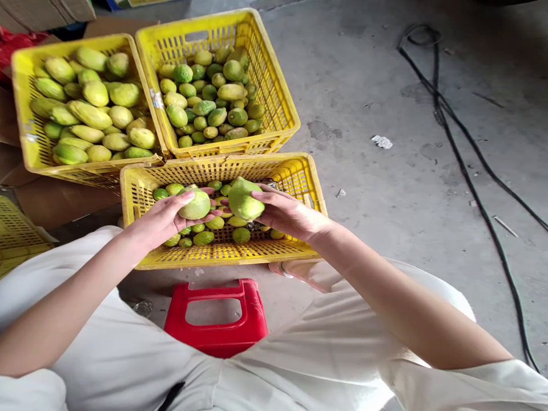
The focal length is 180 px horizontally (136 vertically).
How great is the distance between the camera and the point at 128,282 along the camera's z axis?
0.551 meters

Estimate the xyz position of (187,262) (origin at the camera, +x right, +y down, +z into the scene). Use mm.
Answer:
(-203, 185, 391)

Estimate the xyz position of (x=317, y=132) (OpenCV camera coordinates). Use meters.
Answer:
(0.160, -0.383, 0.805)

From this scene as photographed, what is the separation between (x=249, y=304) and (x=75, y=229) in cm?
76.3

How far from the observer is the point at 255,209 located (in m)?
0.246

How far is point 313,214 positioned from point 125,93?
60.7 cm

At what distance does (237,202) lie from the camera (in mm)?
238

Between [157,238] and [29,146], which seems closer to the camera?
[157,238]

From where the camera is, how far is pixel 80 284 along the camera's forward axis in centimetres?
14.3

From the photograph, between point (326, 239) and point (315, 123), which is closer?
point (326, 239)

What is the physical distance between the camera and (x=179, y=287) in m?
0.583

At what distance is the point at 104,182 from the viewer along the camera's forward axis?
47.8 centimetres

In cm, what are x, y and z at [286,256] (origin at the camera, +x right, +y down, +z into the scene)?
(2.6, 16.2, 45.8)

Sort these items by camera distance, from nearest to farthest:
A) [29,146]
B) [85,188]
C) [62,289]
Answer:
[62,289]
[29,146]
[85,188]

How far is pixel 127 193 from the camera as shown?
0.360 metres

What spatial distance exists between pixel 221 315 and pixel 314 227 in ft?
2.254

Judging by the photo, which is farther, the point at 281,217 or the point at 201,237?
the point at 201,237

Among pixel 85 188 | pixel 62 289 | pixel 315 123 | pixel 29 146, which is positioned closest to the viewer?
pixel 62 289

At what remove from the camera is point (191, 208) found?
0.687ft

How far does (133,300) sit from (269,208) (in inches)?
29.08

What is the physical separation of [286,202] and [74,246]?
0.406 m

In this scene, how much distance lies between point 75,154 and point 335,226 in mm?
595

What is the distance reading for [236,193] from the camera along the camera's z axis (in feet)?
0.778
